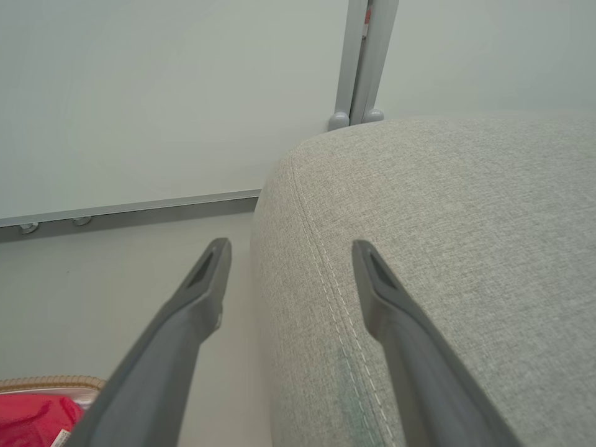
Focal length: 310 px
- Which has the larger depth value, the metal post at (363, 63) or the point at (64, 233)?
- the point at (64, 233)
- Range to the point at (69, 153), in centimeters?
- 49.7 cm
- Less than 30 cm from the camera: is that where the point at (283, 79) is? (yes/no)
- no
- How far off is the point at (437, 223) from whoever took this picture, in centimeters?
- 19.3 cm
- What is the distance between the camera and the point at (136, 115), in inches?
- 19.1 in
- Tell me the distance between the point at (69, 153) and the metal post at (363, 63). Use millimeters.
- 534 mm
